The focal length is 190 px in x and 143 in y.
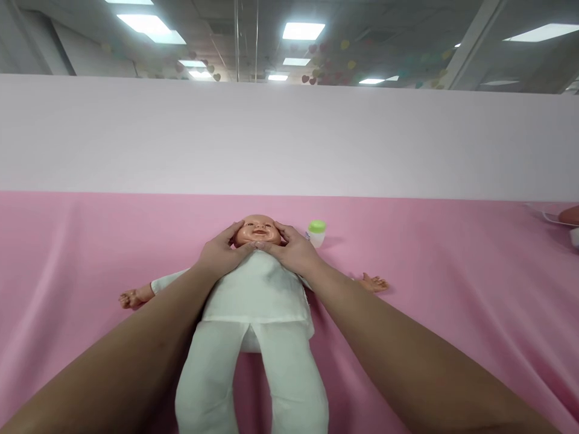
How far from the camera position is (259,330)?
24.6 cm

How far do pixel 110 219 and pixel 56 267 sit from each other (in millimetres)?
258

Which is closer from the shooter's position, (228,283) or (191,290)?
(191,290)

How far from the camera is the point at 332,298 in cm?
29.9

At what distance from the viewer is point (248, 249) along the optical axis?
1.198ft

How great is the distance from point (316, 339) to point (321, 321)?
33 millimetres

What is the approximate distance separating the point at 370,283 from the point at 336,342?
0.144m

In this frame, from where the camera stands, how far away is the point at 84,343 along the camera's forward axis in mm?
229

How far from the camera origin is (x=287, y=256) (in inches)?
14.02

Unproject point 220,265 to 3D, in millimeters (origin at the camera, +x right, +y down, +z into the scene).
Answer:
(-117, 109, 312)

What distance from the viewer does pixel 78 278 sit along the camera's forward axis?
336 mm

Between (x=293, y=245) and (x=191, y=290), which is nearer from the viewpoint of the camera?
(x=191, y=290)

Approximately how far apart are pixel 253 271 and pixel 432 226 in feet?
2.146

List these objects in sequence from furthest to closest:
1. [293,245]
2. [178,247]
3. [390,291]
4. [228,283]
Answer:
[178,247], [390,291], [293,245], [228,283]

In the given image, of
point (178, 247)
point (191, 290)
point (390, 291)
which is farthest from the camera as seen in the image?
point (178, 247)

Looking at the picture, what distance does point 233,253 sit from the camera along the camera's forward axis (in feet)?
1.099

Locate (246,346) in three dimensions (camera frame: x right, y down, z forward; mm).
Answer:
(-60, 234, 255)

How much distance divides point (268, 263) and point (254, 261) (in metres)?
0.028

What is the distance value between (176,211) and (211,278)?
1.631ft

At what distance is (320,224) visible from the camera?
1.571 ft

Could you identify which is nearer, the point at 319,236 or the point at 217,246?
the point at 217,246

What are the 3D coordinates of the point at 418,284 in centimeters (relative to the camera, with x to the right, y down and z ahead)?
(25.9, 18.3, 44.5)

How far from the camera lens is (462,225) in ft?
2.444
